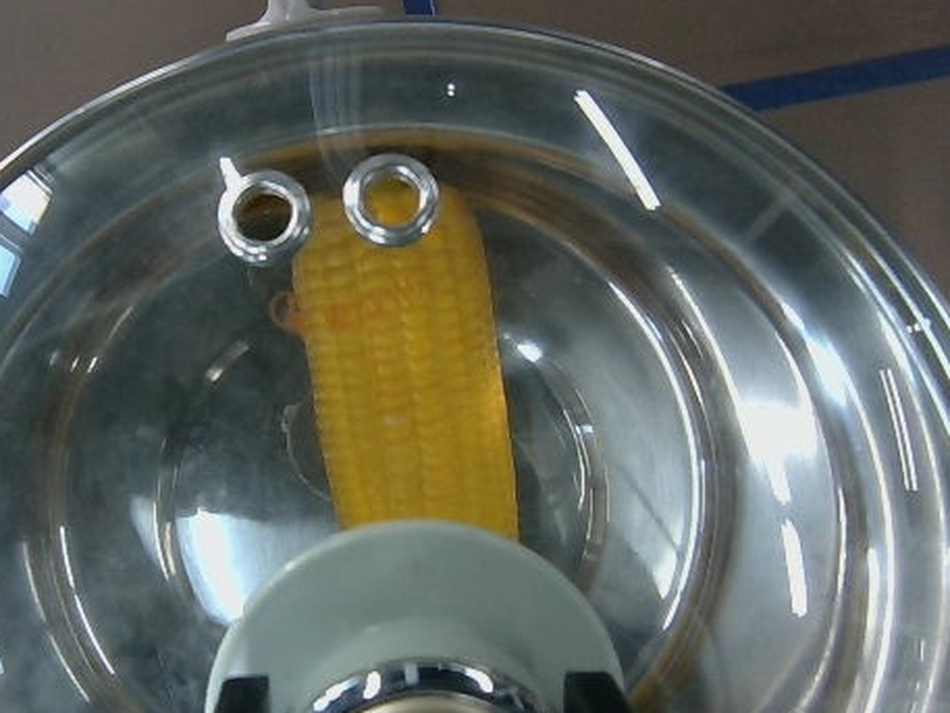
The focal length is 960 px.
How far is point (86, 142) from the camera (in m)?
0.18
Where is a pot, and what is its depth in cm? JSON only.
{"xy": [69, 454], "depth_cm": 23.7}
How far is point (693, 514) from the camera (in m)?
0.26
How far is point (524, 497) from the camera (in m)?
0.29
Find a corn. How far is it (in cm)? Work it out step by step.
Pixel: (396, 321)
Edges: (312, 383), (497, 358)
Apparent size = sqrt((497 - 312)^2 + (383 - 358)^2) = 187 px
Actual size: about 4.6 cm
Distance from the camera = focal length * actual size / apparent size = 960 * 4.6 / 187 = 23.6 cm
